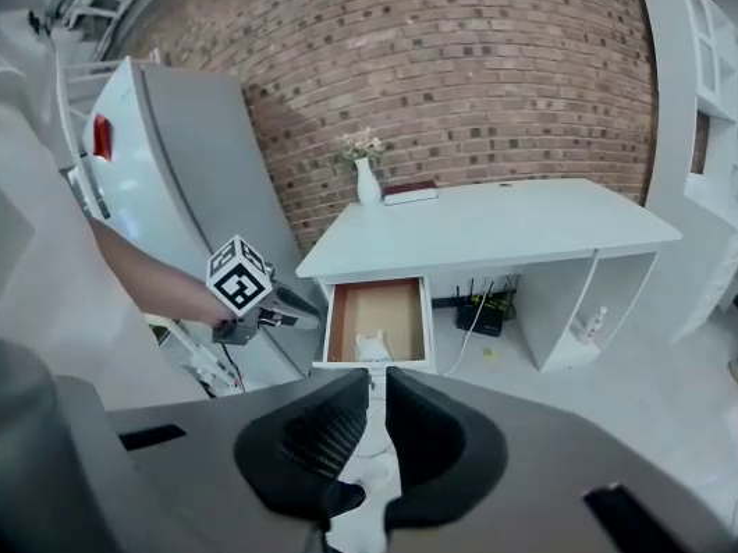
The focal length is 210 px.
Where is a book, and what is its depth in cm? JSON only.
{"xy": [425, 188], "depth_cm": 86.3}
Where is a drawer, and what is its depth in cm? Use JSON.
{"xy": [394, 307], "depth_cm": 73.6}
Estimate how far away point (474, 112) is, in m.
0.786
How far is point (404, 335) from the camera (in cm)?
66.8
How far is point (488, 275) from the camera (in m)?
1.139
